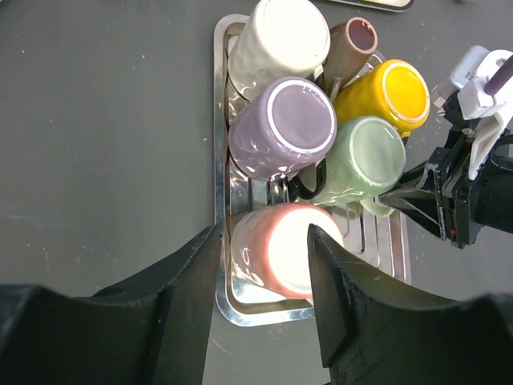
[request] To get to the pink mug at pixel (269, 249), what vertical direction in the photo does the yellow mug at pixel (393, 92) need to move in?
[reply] down
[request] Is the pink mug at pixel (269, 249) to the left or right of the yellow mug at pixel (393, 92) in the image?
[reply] left
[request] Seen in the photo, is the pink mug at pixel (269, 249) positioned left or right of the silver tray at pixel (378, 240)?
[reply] left
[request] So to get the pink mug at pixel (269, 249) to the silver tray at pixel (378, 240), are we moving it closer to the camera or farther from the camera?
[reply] farther
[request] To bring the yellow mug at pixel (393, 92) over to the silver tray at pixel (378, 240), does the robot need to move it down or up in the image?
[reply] down
